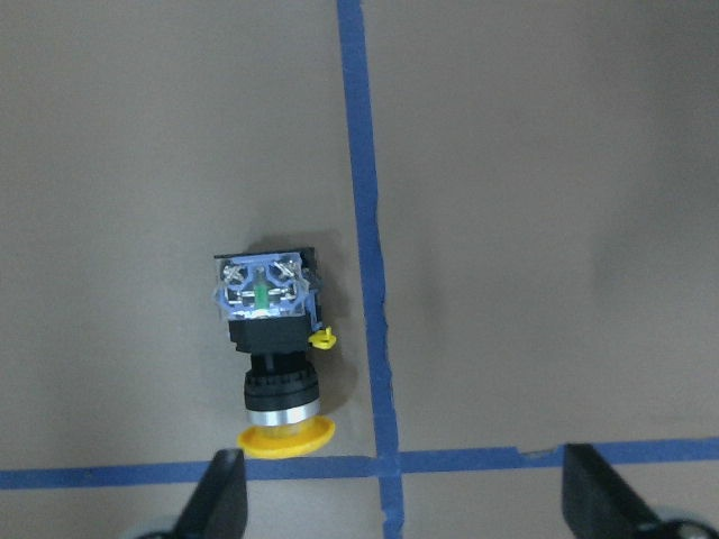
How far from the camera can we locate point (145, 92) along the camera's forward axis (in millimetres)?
217

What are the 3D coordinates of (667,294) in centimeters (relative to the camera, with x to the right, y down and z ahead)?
(12.0, 0.9, 20.3)

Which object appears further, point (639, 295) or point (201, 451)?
point (201, 451)

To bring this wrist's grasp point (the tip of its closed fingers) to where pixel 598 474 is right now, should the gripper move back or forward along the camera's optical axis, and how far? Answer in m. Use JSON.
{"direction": "back", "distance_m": 0.035}

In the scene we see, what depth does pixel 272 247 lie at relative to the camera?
0.220 m

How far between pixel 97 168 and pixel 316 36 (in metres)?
0.109

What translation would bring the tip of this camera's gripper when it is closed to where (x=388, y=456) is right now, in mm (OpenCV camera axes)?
(-1, 22, 63)

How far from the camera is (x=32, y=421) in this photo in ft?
0.792

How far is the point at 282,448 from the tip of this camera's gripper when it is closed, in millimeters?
53

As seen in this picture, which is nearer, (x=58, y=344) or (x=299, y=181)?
(x=299, y=181)

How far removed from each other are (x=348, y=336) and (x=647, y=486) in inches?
5.40

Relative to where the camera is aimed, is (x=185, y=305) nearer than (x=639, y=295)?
No

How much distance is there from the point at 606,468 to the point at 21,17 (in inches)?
10.73

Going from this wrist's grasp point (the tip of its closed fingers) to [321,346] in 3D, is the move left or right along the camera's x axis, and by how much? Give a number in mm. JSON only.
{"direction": "left", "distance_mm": 27}

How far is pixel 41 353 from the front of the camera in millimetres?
237

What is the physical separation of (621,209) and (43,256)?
24.4 cm

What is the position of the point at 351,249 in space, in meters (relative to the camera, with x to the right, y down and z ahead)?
(-0.004, -0.009, 0.216)

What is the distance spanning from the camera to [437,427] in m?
0.220

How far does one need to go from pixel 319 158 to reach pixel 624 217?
122 mm

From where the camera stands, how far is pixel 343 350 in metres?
0.221

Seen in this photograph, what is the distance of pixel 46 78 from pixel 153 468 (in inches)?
6.99

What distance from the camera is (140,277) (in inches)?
8.94

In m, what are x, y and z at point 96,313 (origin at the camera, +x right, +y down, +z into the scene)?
(-0.118, 0.019, 0.231)

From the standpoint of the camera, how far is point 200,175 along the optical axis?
21.9cm

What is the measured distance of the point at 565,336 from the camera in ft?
0.688
